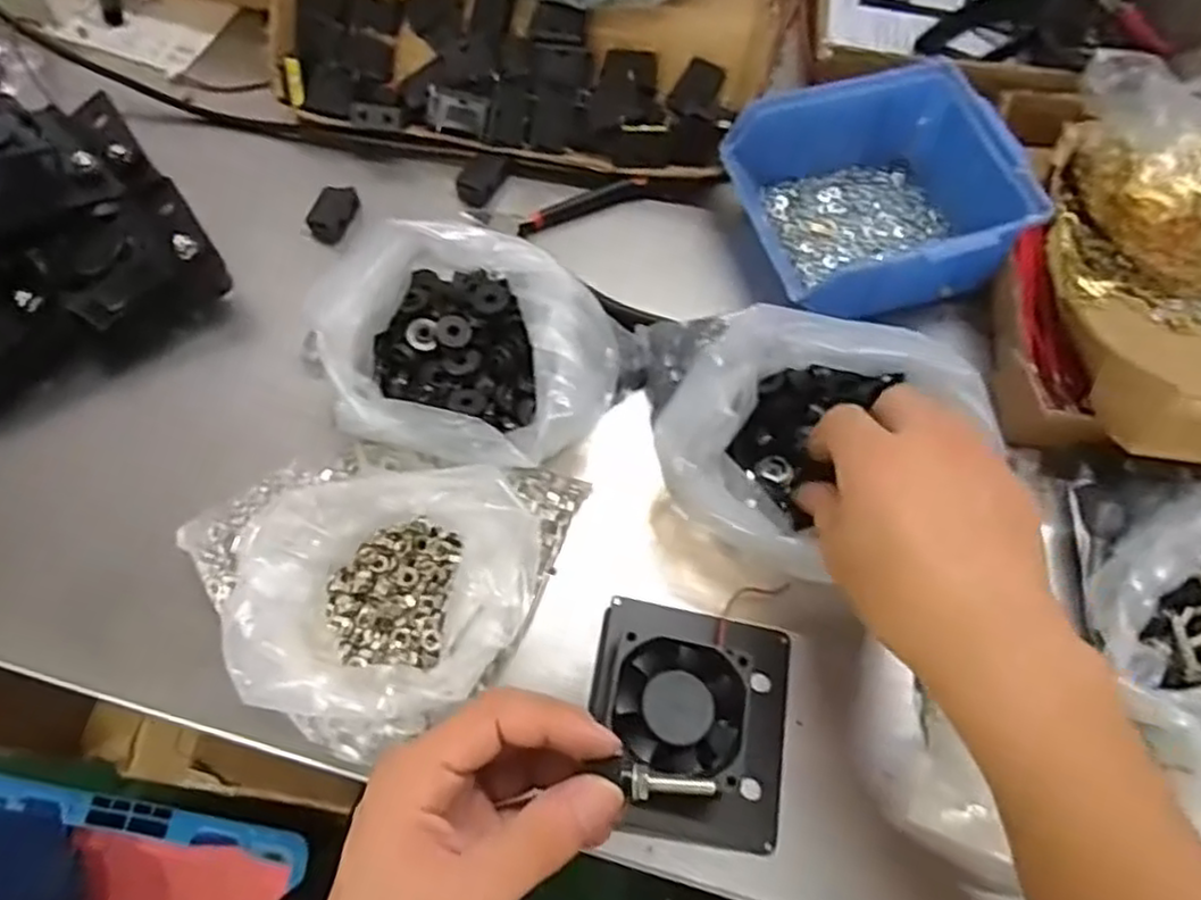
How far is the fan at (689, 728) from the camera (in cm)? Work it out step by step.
Edges: (689, 611), (689, 842)
Real size ≈ 10.3 cm
Size in pixels = 842 − 611 = 231 px
Focal length ≈ 770 px
Distance = focal length × real size / size in pixels = 770 × 10.3 / 231 = 34.3 cm
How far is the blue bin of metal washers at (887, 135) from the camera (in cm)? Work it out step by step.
Edges: (752, 228), (1026, 154)
Real size ≈ 16.1 cm
Size in pixels = √((1026 − 752)² + (228 − 154)²) = 284 px
Distance = focal length × real size / size in pixels = 770 × 16.1 / 284 = 43.7 cm
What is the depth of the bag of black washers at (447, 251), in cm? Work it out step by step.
Edges: (309, 340), (618, 340)
Real size ≈ 16.1 cm
Size in pixels = 618 − 309 = 309 px
Distance = focal length × real size / size in pixels = 770 × 16.1 / 309 = 40.1 cm
